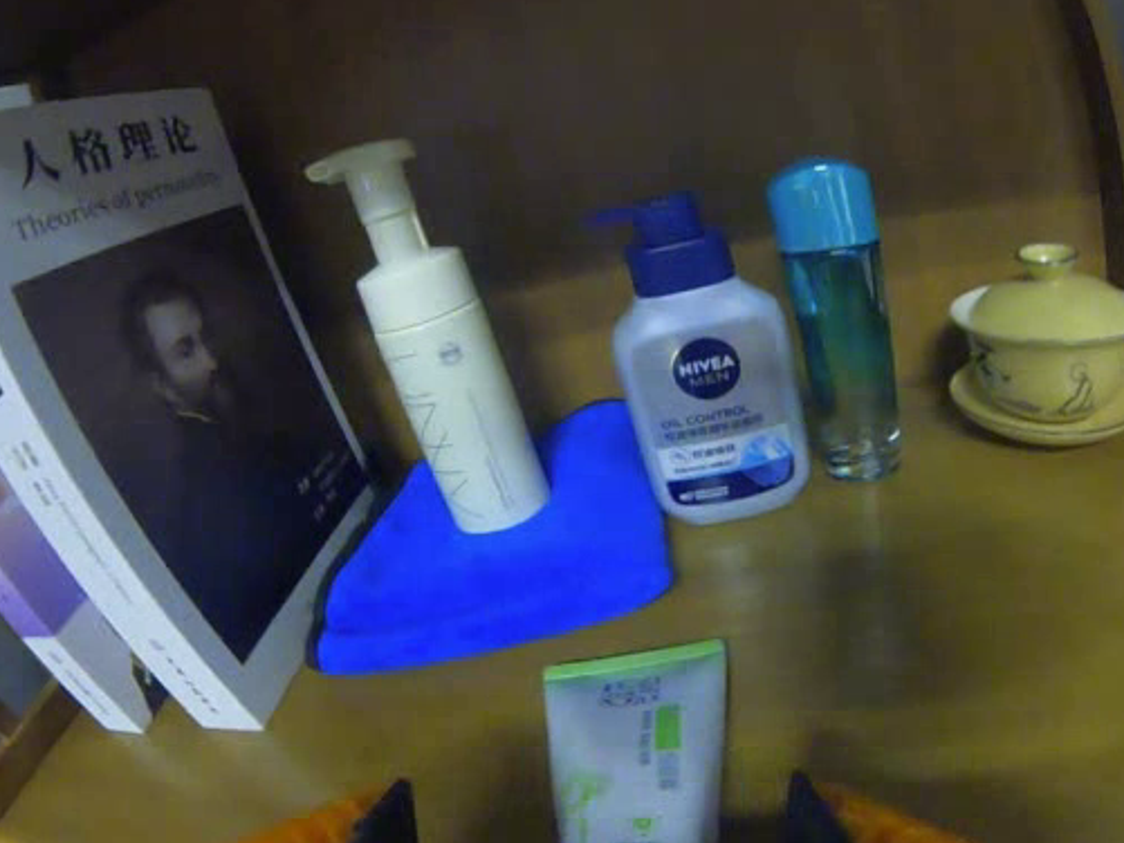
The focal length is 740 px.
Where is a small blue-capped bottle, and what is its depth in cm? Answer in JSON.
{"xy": [822, 200], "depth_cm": 21.2}
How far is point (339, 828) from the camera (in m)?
0.119
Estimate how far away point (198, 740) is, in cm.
23.8
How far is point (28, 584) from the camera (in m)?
0.207
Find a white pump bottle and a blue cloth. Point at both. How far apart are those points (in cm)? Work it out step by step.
White pump bottle: at (422, 294), depth ≈ 24.5 cm
Blue cloth: at (443, 593), depth ≈ 25.1 cm
Difference in the image plane ≈ 12.1 cm
Depth difference = 25.1 - 24.5 = 0.6 cm
Distance = √(difference in the image plane² + depth difference²) = √(12.1² + 0.6²) = 12.1 cm
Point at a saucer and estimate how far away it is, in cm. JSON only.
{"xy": [1060, 436], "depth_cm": 24.9}
